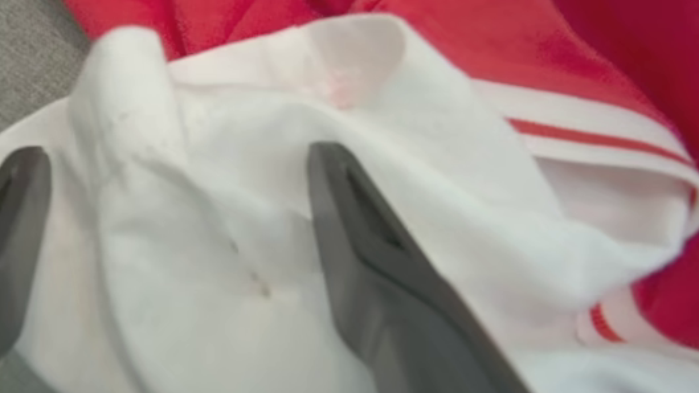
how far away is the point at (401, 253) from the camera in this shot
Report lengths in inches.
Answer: 3.6
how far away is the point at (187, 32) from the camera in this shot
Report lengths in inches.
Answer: 5.8
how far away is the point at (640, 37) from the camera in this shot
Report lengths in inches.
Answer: 6.3
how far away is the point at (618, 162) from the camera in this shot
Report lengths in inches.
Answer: 5.7
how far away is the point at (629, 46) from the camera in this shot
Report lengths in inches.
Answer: 6.4
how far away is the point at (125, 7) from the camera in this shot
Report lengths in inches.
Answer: 5.7
